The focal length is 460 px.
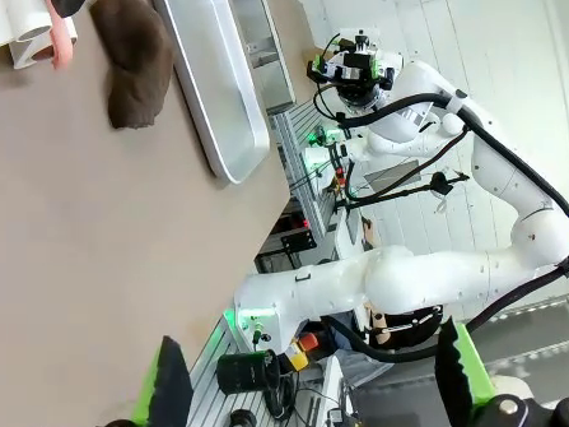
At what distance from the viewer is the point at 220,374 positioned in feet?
2.74

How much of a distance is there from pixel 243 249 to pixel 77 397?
438 mm

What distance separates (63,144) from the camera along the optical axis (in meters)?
0.38

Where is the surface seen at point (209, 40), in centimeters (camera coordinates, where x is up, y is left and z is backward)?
(31.6, 13.8, -79.3)

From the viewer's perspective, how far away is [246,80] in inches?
35.80

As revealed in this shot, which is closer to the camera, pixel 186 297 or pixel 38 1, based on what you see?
pixel 38 1

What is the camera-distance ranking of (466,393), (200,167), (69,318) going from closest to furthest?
1. (466,393)
2. (69,318)
3. (200,167)

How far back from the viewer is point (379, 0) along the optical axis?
142.87 inches

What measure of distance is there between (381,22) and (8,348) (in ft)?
13.09

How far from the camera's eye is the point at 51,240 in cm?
33.8

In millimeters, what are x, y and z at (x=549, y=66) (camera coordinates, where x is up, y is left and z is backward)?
(1251, -2216, -3305)

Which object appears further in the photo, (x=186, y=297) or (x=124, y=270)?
(x=186, y=297)

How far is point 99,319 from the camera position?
0.37 meters

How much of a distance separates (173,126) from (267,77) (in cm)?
195.3

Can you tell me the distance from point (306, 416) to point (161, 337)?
2.330 ft

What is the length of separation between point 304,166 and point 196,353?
1672 mm

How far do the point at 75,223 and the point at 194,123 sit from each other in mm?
319

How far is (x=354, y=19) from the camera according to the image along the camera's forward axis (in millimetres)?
3773

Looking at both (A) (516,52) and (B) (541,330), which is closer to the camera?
(A) (516,52)

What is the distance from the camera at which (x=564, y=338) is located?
3.62 m

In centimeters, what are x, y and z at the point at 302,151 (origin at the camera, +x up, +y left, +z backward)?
(29.8, -8.4, -218.0)

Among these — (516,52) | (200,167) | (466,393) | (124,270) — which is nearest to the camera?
(466,393)

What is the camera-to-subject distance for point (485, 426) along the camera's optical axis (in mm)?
88
